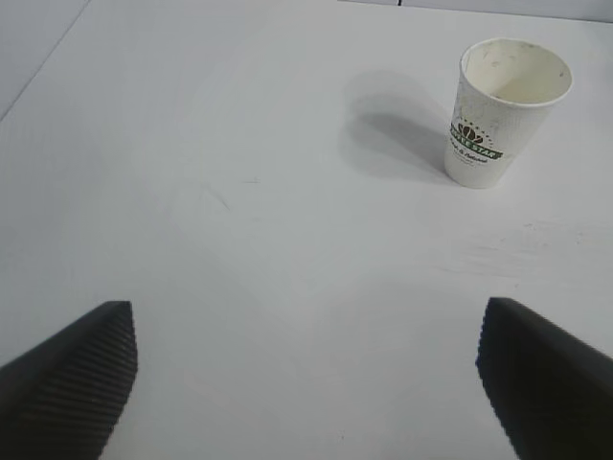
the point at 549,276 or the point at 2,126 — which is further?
the point at 2,126

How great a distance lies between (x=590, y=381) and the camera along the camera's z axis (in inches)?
3.24

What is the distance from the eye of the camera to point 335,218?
45.9 centimetres

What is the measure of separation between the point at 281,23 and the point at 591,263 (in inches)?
17.93

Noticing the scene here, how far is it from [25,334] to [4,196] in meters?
0.152

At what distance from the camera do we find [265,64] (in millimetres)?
591

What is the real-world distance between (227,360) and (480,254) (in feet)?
0.770

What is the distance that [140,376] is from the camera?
0.370m

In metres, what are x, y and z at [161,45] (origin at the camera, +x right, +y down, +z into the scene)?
(-0.185, -0.210, 0.610)

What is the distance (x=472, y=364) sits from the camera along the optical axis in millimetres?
380

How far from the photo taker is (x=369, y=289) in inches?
16.38

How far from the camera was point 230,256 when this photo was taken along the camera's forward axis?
0.433 meters

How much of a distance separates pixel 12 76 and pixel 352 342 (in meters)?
0.467

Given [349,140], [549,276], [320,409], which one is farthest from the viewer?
[349,140]

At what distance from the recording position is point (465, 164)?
460 mm

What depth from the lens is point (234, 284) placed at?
1.367 ft

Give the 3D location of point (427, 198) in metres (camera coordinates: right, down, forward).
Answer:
(0.111, -0.017, 0.476)

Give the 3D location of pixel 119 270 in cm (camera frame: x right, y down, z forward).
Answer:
(-16.5, 4.6, 42.3)

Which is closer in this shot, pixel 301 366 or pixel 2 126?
pixel 301 366

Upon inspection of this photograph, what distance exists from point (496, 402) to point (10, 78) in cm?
59.9

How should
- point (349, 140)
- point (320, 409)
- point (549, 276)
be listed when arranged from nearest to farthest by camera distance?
point (320, 409) → point (549, 276) → point (349, 140)
